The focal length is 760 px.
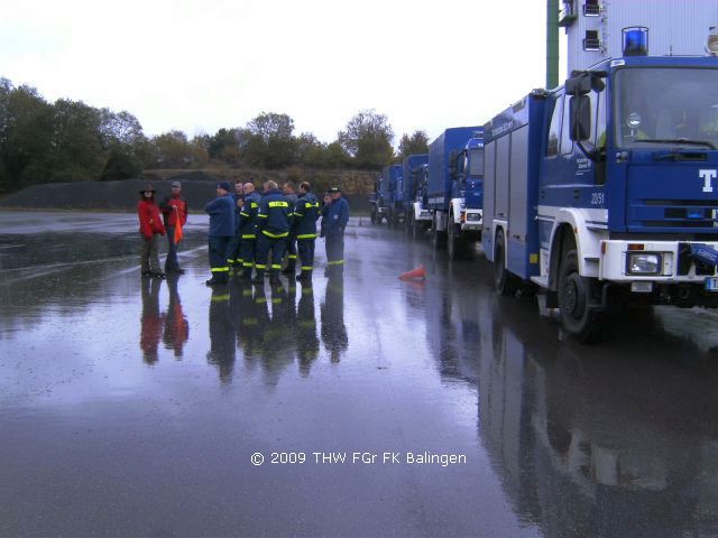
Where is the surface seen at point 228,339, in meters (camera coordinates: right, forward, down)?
(-1.42, 8.33, 0.76)

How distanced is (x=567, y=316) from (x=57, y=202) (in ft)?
218

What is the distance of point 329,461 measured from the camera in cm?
464

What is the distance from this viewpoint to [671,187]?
705cm

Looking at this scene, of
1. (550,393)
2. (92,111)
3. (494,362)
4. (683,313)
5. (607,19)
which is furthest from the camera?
(92,111)

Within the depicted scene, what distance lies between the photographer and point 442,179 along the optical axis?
20734 millimetres

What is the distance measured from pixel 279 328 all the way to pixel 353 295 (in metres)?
3.05

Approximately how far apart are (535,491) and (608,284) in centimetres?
366

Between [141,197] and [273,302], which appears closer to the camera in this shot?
[273,302]

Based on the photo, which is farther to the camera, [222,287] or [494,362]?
[222,287]

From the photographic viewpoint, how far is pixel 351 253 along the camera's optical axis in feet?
65.2

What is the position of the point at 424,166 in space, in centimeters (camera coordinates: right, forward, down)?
(243, 2830, -380)

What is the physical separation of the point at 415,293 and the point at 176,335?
480cm

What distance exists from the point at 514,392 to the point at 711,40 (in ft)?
14.8

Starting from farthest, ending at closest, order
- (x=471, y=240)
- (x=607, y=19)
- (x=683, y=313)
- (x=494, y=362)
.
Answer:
(x=607, y=19) > (x=471, y=240) > (x=683, y=313) > (x=494, y=362)

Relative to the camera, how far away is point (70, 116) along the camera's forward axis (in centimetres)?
7550

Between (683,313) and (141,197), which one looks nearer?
(683,313)

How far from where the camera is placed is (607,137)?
7176mm

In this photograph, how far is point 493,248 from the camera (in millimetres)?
12250

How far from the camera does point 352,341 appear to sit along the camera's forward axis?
27.2 feet

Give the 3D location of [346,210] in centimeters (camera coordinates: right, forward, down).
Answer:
(-25, 1473, -113)

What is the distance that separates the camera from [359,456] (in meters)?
4.72

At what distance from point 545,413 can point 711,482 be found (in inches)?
58.4
